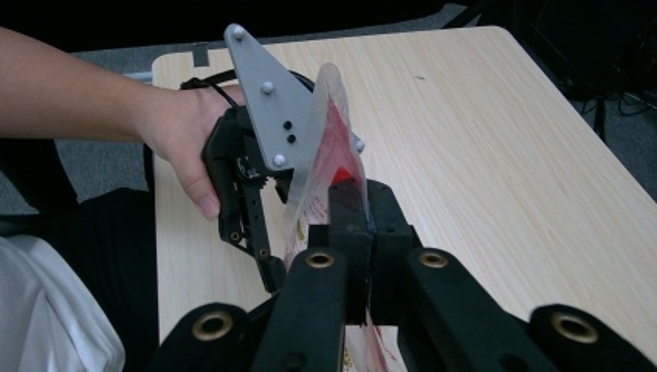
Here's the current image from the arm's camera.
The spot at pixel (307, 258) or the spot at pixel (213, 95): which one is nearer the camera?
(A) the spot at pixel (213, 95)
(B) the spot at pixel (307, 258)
(B)

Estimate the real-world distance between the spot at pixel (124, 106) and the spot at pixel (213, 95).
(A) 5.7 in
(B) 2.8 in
(B)

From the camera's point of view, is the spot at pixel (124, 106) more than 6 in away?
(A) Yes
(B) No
(A)

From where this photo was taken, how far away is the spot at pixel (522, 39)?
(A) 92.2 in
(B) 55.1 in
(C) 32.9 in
(B)

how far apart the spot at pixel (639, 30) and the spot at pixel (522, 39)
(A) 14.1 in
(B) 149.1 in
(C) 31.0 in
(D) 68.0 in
(A)

